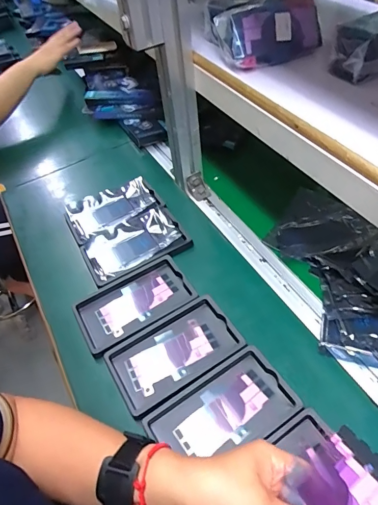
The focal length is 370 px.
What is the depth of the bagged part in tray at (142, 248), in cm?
59.6
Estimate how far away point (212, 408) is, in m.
0.41
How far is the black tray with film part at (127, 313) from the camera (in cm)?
52.9
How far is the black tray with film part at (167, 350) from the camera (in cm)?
47.5
